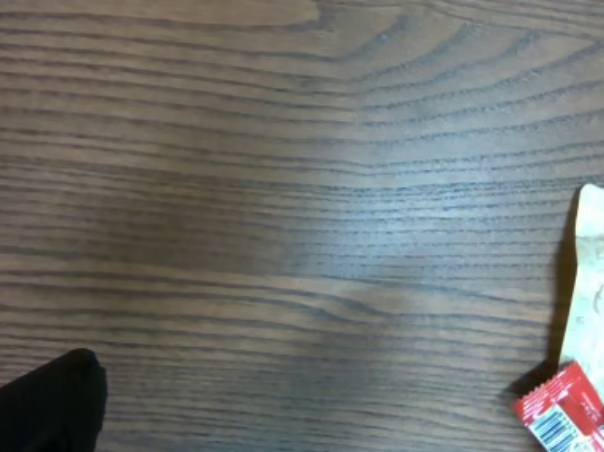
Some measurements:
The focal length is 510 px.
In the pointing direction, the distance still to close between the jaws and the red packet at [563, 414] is 8.0 cm.
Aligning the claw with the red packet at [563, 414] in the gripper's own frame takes 8.2 cm to the right and 10.2 cm down.
